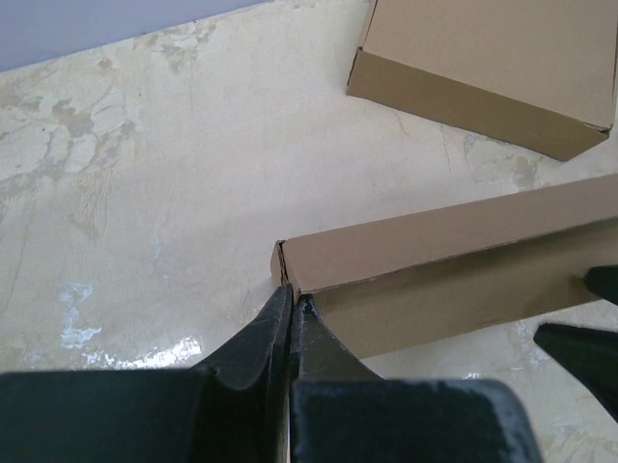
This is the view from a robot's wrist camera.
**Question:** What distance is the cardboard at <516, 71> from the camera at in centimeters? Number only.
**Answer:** 36.7

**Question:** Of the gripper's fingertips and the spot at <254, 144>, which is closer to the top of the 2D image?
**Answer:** the spot at <254, 144>

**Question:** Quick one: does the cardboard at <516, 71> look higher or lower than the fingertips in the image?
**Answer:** higher

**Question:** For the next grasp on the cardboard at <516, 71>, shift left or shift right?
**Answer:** right

